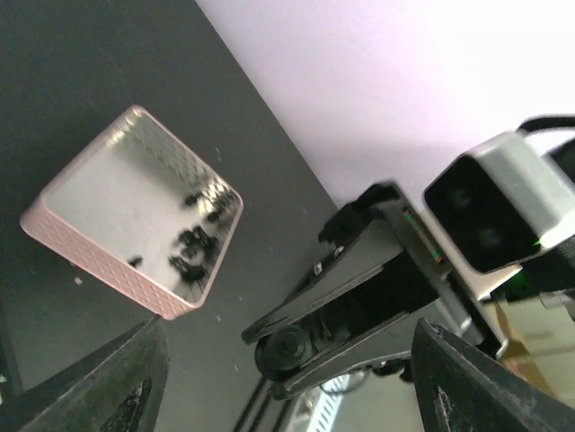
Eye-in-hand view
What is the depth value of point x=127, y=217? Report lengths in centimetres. Close to 38.2 cm.
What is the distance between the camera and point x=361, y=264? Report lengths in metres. The camera is 0.157 m from point x=361, y=264.
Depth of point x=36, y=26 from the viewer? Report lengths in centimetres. 39.2 cm, roughly.
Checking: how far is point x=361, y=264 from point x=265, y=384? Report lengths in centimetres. Roughly 33.9 cm.
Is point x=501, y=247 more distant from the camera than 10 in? No
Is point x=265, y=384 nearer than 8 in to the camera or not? No
